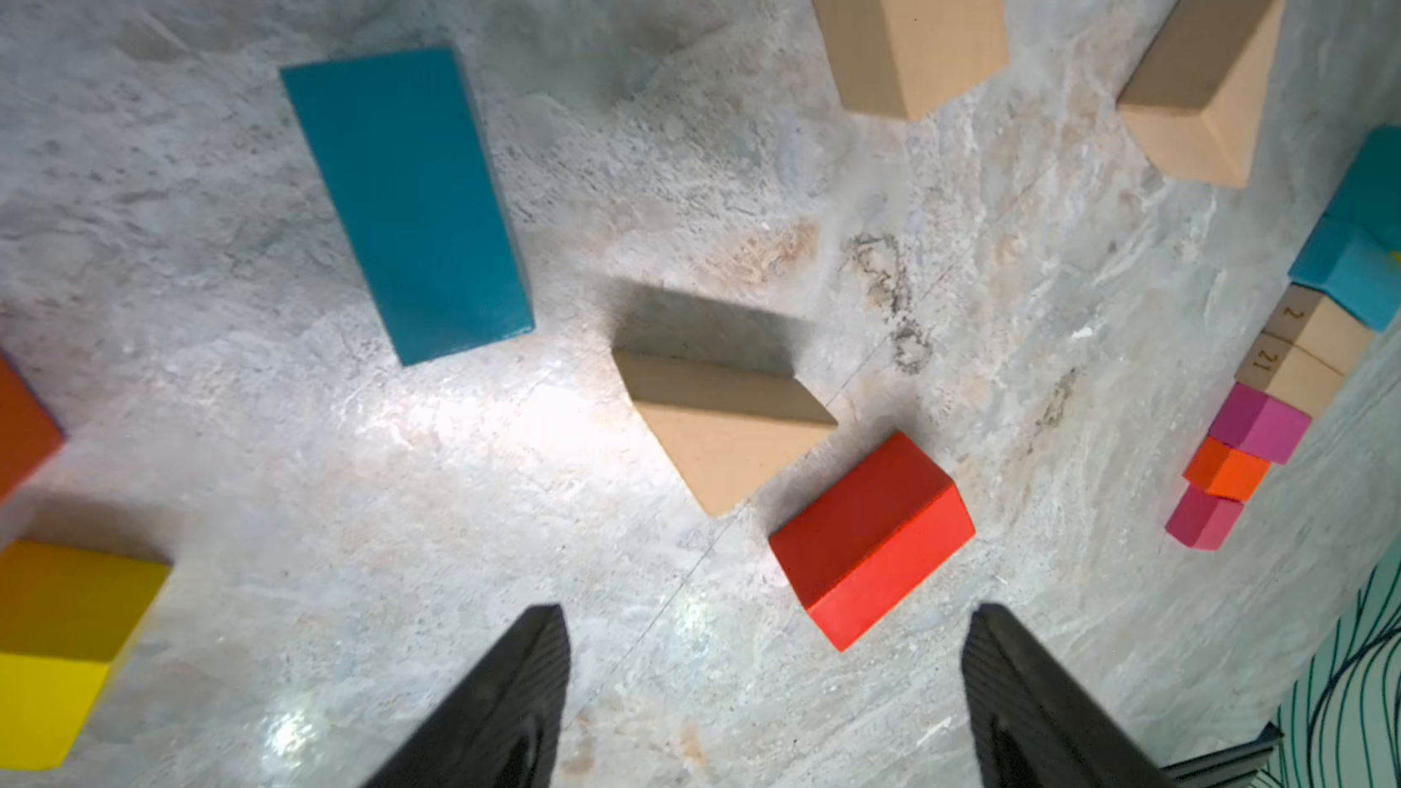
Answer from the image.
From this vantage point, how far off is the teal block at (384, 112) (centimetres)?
9.0cm
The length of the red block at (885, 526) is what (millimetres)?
57mm
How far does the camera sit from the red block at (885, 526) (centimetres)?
17.4cm
